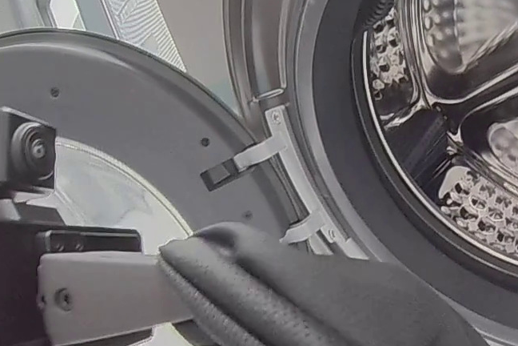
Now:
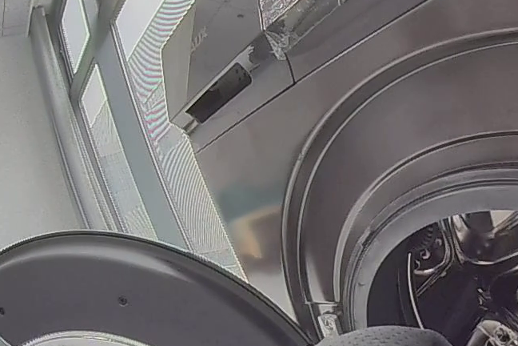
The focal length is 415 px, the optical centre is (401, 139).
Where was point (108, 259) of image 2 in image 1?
[41, 49]
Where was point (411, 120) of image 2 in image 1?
out of view
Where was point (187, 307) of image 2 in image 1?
[120, 93]
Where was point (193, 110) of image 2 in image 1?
out of view
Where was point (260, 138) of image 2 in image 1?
out of view
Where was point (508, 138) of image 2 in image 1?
out of view
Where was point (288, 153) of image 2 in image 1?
out of view
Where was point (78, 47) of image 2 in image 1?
out of view
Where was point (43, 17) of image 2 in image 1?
out of view
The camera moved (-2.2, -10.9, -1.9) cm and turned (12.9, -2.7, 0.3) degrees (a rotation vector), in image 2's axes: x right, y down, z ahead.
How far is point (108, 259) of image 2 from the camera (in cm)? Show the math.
Same point in image 1: (41, 49)
Lens distortion: too large to triangulate
Depth ≈ 29.5 cm
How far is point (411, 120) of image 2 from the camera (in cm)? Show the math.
Same point in image 1: out of view, so can't triangulate
Depth ≈ 23.6 cm
